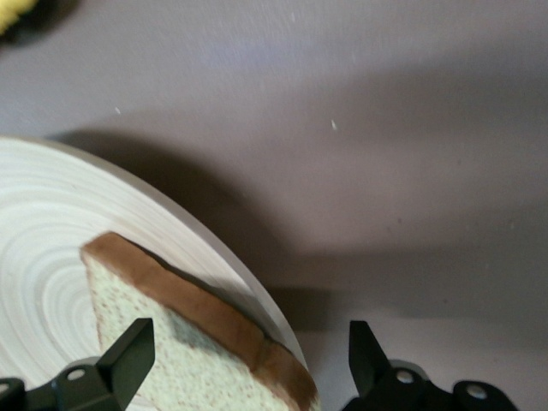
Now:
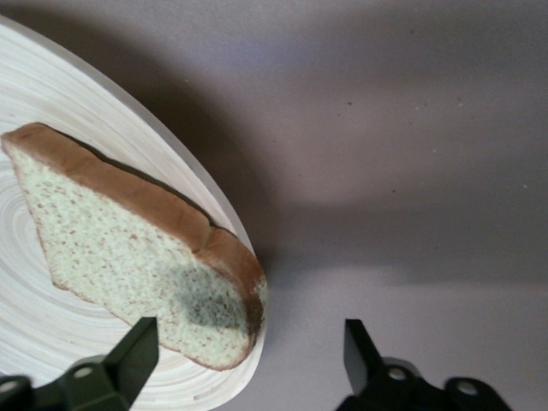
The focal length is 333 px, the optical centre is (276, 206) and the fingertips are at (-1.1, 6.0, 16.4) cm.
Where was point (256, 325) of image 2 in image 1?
out of view
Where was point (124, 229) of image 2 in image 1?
[183, 339]
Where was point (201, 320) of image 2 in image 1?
out of view
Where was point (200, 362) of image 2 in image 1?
out of view
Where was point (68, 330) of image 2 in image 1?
out of view
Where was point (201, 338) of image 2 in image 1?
out of view
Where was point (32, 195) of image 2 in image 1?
[98, 296]
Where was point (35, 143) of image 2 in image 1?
[109, 254]
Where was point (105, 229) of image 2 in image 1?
[164, 336]
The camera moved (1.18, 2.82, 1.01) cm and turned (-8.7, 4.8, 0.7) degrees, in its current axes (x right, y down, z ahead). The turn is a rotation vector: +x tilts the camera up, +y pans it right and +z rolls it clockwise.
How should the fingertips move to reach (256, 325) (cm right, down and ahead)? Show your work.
Same point in image 1: out of view, so can't triangulate
Depth ≈ 15.4 cm
Right of the camera = (x - centre x) · depth / focal length = (256 - 276) · 15.4 / 333 = -0.9 cm
Down from the camera = (y - centre y) · depth / focal length = (325 - 206) · 15.4 / 333 = 5.5 cm
Offset = (right, down, depth) - fingertips = (-0.9, 5.5, 15.4) - (-1.1, 6.0, 16.4) = (0.2, -0.5, -1.0) cm
Would closing now pinch that exact spot? yes
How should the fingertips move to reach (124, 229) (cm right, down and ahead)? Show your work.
Same point in image 1: (183, 339)
Lens distortion: small
Corrected for the turn = (183, 339) rotated by (8.7, -4.8, -0.7) degrees = (159, 287)
Parallax in y = 287 - 229 = 58 px
Pixels from centre = 287 - 206 = 81 px
Depth = (focal length · move down - pixels from centre · move ahead) / parallax = (333 · 2.82 - 81 · 1.01) / 58 = (939.06 - 81.81) / 58 = 857.25 / 58 = 14.8 cm
Right of the camera = (x - centre x) · depth / focal length = (124 - 276) · 14.8 / 333 = -6.8 cm
Down from the camera = (y - centre y) · depth / focal length = (229 - 206) · 14.8 / 333 = 1.0 cm
Offset = (right, down, depth) - fingertips = (-6.8, 1.0, 14.8) - (-1.1, 6.0, 16.4) = (-5.7, -5.0, -1.6) cm
Would closing now pinch that exact spot? no
